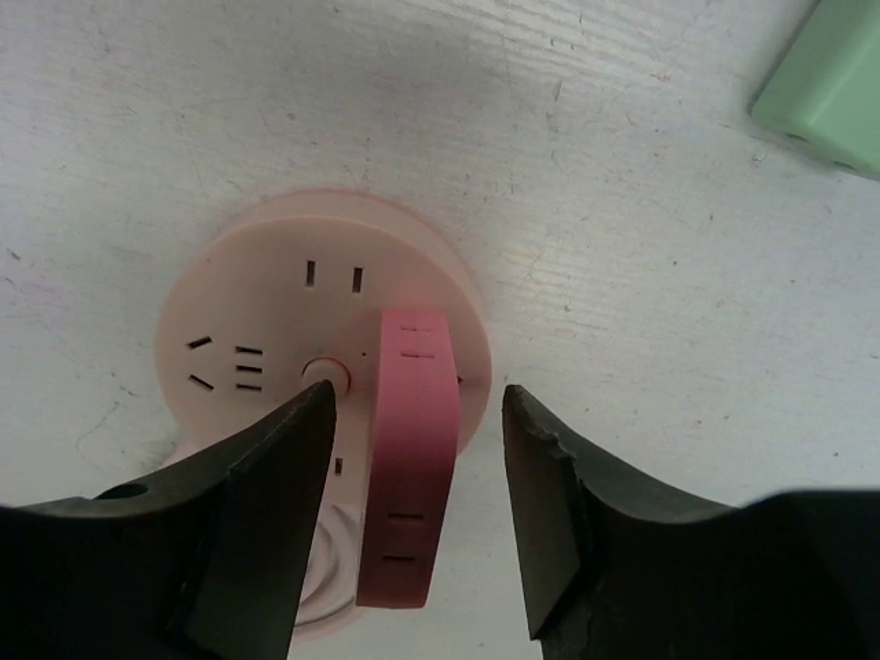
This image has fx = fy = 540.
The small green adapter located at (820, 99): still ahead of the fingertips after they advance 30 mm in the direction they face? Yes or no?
Yes

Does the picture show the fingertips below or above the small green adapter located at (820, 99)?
Below

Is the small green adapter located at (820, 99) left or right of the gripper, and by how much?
Right: 102 mm

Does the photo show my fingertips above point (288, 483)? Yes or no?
Yes

